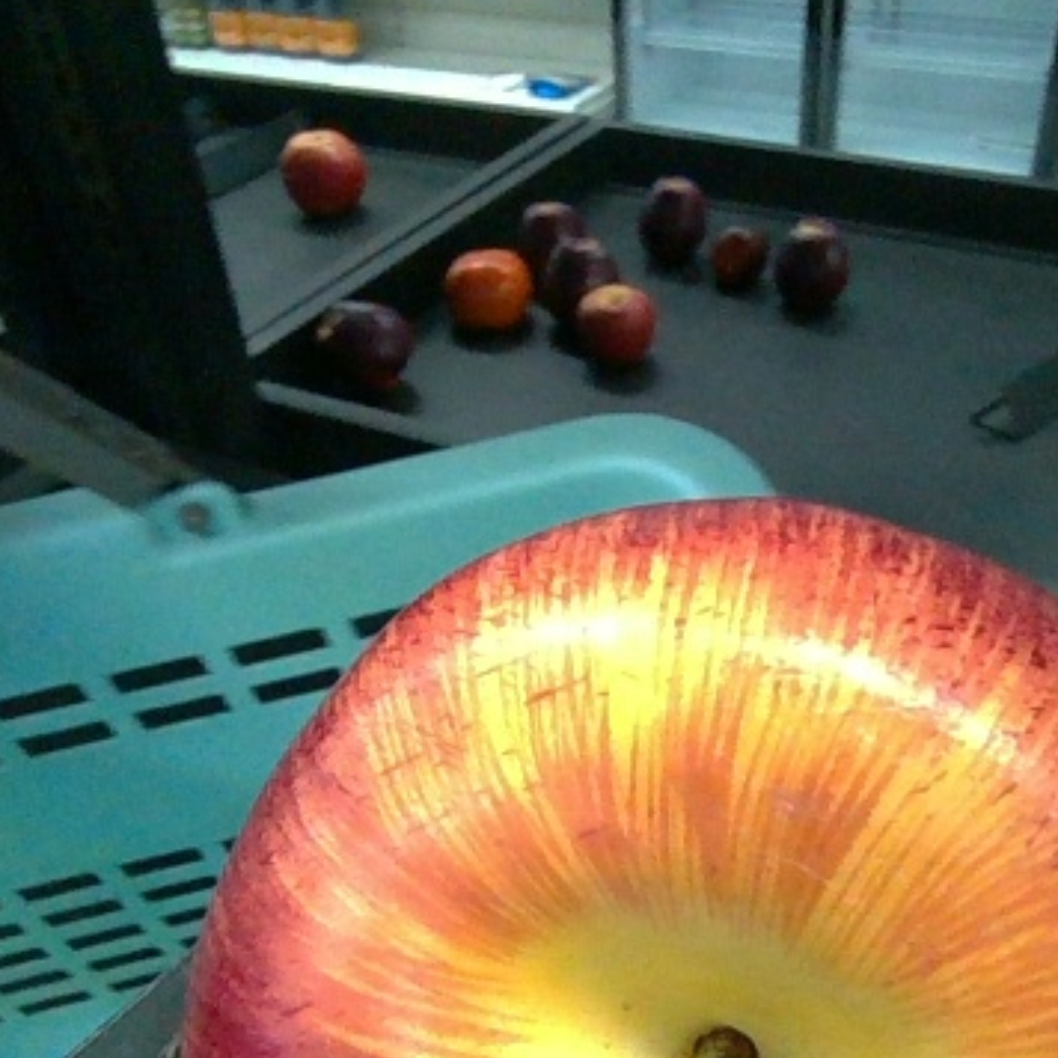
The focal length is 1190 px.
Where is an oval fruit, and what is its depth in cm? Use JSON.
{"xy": [488, 280], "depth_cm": 115.1}
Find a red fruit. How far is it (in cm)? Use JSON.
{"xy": [616, 319], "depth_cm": 108.8}
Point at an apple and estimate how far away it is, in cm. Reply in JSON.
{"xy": [753, 970], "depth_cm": 6.7}
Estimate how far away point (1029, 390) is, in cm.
101.0
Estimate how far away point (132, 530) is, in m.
0.257
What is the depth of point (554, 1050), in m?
0.068
